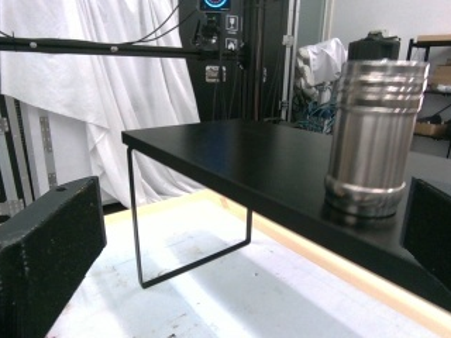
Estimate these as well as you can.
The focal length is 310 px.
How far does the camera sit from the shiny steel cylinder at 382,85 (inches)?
About 6in.
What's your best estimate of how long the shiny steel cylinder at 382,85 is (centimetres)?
8cm or so.
